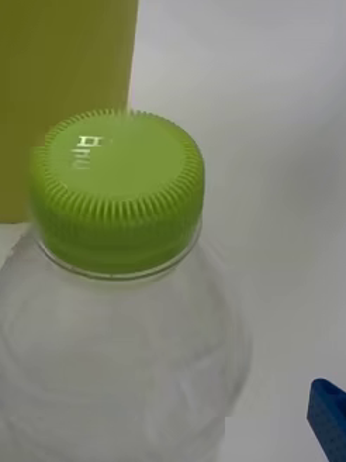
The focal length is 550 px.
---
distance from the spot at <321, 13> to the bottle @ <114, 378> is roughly 58 centimetres
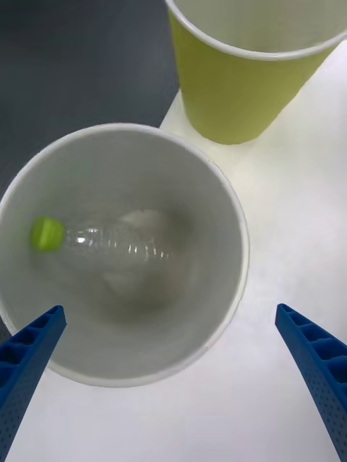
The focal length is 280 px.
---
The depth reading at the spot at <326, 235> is 45 centimetres.
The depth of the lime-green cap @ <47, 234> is 28 centimetres.
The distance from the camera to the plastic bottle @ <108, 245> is 40 centimetres.
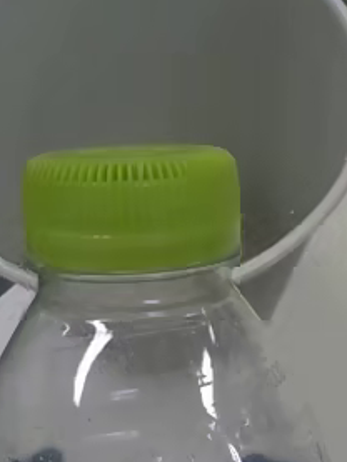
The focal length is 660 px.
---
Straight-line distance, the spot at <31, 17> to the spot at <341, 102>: 17 centimetres.
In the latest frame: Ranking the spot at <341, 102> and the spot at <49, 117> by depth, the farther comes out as the spot at <49, 117>.
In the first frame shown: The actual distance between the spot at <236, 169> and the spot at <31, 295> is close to 32 centimetres.
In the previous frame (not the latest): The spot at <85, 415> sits 42 centimetres from the camera.
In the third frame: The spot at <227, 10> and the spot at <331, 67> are 8 centimetres apart.
